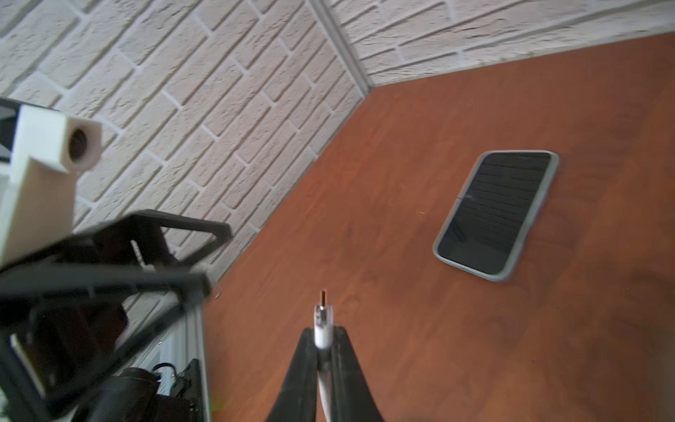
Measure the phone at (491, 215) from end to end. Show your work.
True span ≈ 15.5 cm
Endpoints: (467, 271), (521, 150)
Span in the image = sqrt((521 - 467)^2 + (271 - 150)^2) = 133 px
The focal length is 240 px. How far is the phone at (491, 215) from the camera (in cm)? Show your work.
Depth = focal length * true span / span in the image = 240 * 15.5 / 133 = 28.0 cm
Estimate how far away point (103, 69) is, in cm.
44.3
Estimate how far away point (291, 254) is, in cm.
47.0
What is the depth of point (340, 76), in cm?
68.1
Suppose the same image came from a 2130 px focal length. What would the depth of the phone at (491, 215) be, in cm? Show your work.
Depth = focal length * true span / span in the image = 2130 * 15.5 / 133 = 248.2 cm
